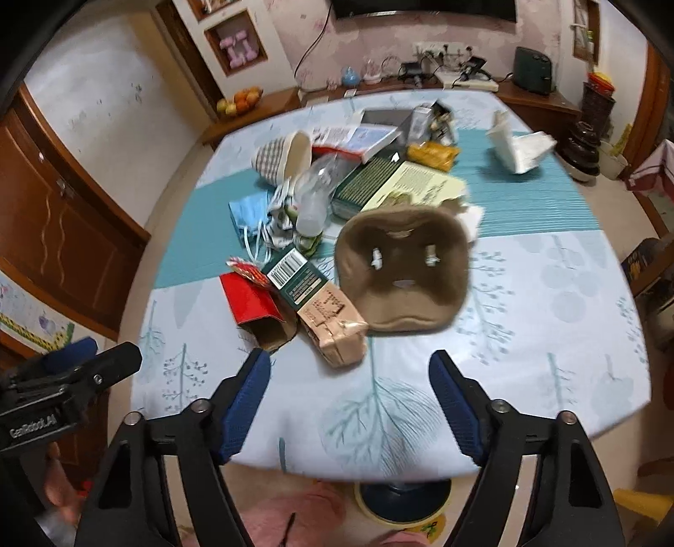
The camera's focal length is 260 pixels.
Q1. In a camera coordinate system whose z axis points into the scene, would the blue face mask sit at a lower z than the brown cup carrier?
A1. no

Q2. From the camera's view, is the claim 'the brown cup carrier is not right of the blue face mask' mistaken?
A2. yes

